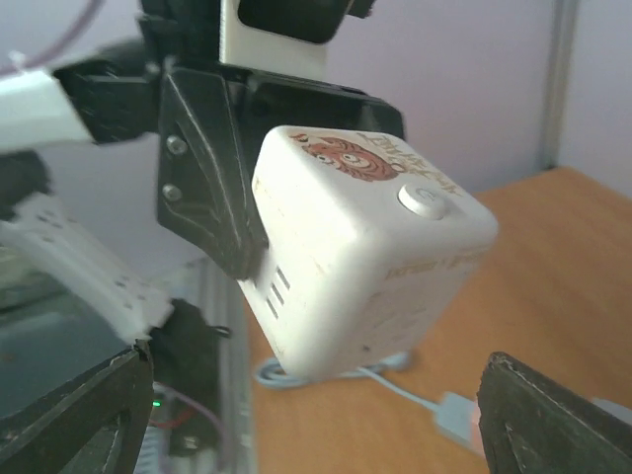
The white adapter lies roughly 3.8 cm from the fingertips.
